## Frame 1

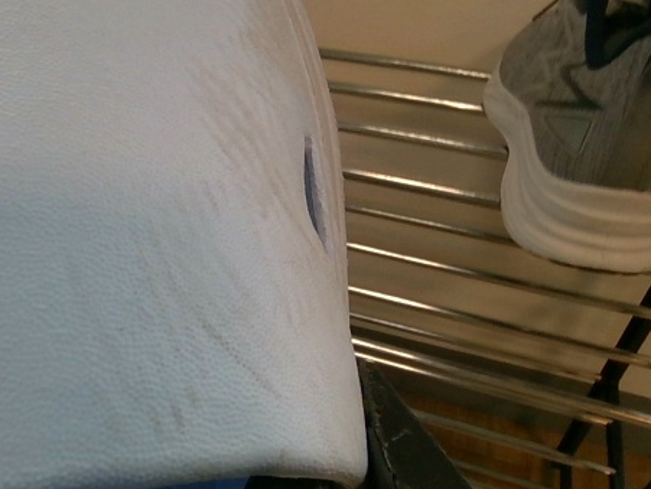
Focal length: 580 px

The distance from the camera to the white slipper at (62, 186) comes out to 6.2 centimeters.
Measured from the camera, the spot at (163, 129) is 6.8 centimeters away.
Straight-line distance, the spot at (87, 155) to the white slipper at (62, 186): 0.5 centimeters.
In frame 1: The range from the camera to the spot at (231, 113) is 7.5 centimeters.
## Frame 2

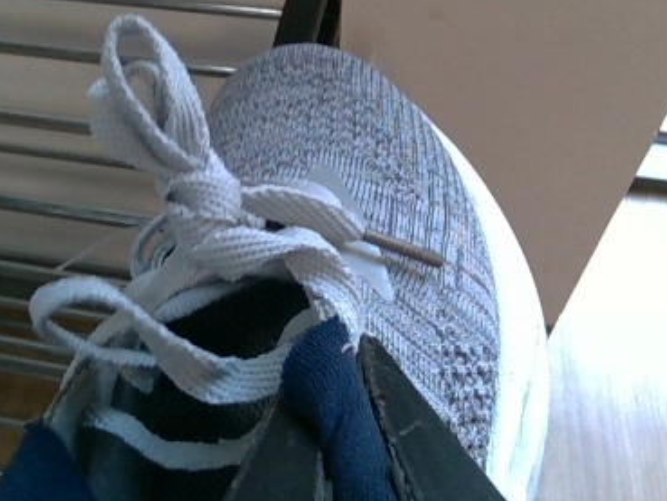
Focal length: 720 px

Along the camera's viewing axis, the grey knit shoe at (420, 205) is 15.0 centimeters out.
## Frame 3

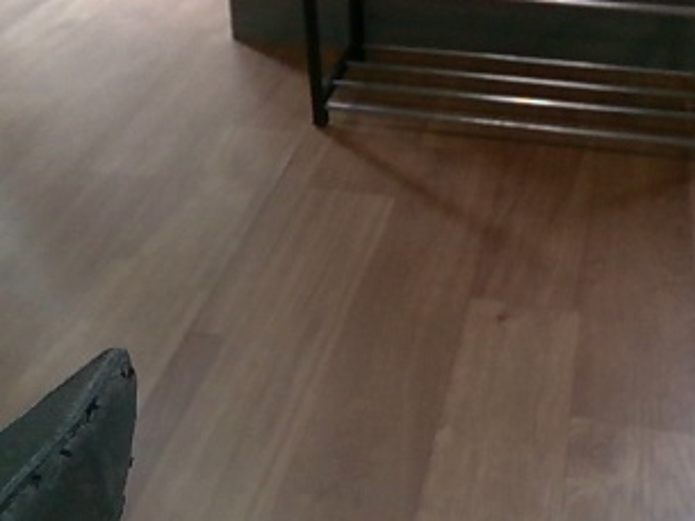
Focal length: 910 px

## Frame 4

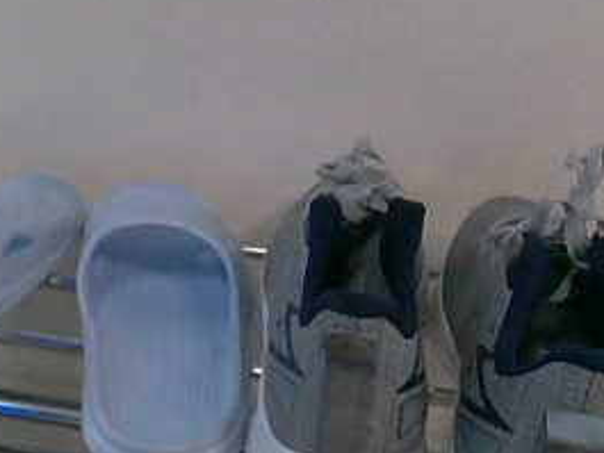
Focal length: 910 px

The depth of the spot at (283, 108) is 56.1 centimeters.
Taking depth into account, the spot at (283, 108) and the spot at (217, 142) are 4.8 centimeters apart.
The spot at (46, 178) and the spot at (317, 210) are 21.0 centimeters apart.
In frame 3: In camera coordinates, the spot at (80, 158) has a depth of 108.4 centimeters.
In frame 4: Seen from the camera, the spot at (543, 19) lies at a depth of 52.1 centimeters.
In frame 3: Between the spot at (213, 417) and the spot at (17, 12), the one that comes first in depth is the spot at (213, 417).
